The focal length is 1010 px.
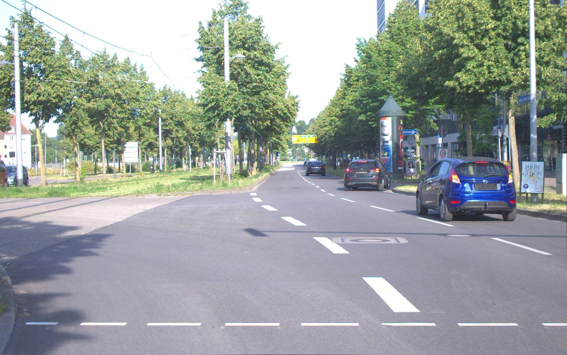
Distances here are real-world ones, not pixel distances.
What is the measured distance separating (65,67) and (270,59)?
467 inches

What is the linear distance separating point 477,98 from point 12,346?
32673 millimetres

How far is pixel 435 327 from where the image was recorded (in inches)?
352

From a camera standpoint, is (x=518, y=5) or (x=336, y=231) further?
(x=518, y=5)

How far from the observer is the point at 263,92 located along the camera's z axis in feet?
195

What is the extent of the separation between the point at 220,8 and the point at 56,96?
34.8 feet

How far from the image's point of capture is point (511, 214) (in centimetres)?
2249

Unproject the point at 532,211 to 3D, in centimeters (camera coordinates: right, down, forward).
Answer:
(631, 95, 2547)

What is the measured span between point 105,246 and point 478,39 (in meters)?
23.6

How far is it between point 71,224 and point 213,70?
37.3 meters

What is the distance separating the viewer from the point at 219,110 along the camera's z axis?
49005 millimetres

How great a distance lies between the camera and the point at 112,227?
20.9 m

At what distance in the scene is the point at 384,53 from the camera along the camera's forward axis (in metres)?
68.6

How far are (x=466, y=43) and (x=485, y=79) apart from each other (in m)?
1.58

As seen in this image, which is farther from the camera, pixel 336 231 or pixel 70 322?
pixel 336 231

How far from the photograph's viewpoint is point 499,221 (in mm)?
22830

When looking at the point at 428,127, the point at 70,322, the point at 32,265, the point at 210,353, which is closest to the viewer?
the point at 210,353

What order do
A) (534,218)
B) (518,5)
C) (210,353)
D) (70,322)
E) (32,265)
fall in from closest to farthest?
(210,353), (70,322), (32,265), (534,218), (518,5)

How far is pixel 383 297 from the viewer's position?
35.7 ft

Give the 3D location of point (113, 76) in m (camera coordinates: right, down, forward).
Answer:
(-13.28, -7.60, 79.81)

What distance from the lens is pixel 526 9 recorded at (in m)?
37.4

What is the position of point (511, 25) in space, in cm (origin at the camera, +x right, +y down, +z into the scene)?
(853, -544, 3747)
